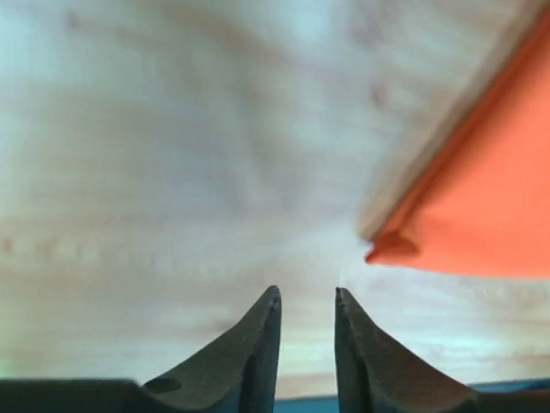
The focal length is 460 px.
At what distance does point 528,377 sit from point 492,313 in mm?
243

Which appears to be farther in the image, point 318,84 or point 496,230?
point 496,230

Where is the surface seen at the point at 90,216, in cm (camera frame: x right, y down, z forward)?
(-5.7, 0.3, 14.6)

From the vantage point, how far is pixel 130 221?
150 mm

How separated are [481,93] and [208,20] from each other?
0.082m

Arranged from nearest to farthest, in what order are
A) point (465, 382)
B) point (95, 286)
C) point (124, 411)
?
point (124, 411) → point (95, 286) → point (465, 382)

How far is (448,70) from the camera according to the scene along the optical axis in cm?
12.5

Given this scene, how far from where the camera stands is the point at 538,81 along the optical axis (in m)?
0.128

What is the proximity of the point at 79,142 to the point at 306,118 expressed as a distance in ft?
0.199

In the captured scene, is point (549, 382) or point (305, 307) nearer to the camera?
point (305, 307)

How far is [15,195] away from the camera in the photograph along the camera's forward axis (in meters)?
0.134

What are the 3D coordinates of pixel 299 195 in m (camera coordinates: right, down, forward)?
(0.008, -0.004, 0.155)

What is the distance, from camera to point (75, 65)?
10.7 cm

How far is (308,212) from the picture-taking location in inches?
6.45

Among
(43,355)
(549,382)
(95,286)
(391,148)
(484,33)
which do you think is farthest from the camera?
(549,382)

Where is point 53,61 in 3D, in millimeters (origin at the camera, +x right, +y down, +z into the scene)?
(-48, -32, 105)

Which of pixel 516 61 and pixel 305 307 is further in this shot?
pixel 305 307

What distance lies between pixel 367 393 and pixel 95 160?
0.314ft

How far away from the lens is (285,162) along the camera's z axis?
0.142 metres

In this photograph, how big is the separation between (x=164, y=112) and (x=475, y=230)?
0.454 ft

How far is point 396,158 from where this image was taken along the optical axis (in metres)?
0.149

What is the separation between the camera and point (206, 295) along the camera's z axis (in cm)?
19.6

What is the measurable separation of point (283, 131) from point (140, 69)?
0.041m
